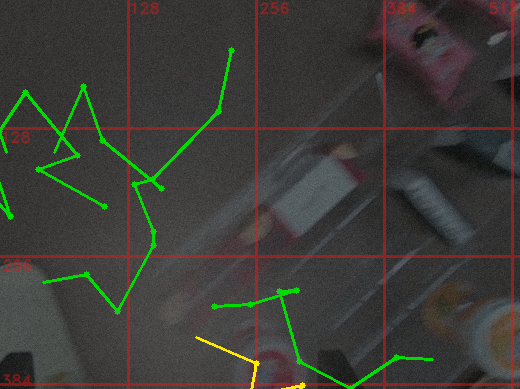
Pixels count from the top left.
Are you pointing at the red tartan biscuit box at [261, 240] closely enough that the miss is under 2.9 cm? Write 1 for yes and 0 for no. 0
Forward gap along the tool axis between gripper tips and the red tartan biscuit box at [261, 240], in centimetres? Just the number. 29.9
